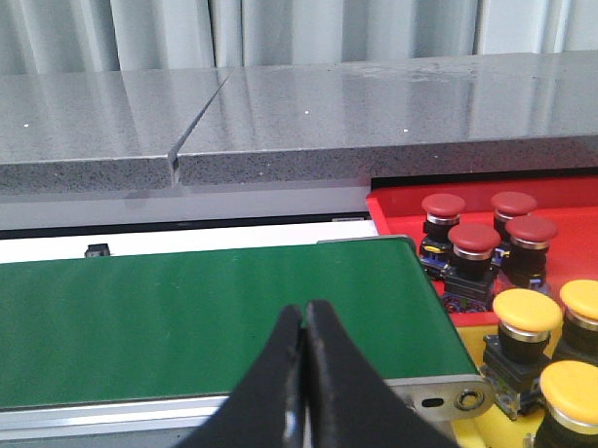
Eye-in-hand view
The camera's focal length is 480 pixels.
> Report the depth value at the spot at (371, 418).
About 7 centimetres from the camera.
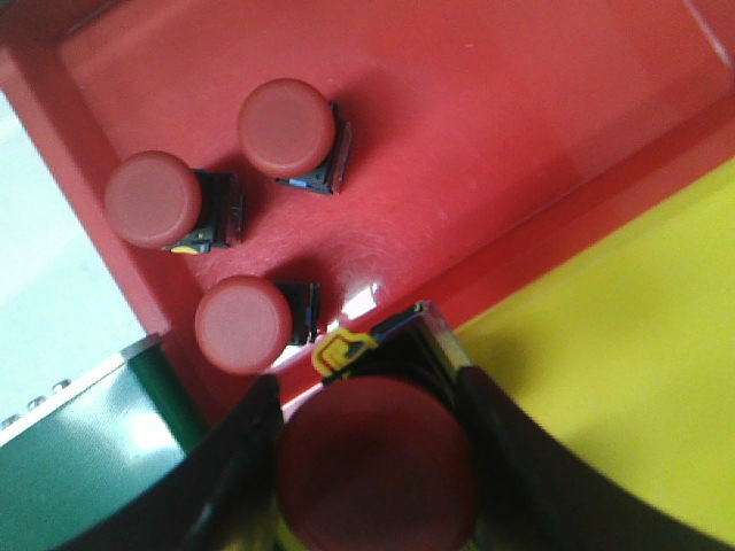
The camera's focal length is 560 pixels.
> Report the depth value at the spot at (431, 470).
About 9 centimetres from the camera.
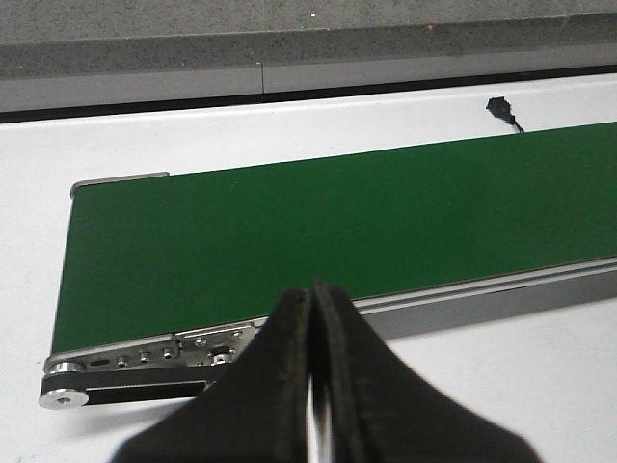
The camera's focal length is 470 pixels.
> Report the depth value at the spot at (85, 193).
About 39 centimetres from the camera.
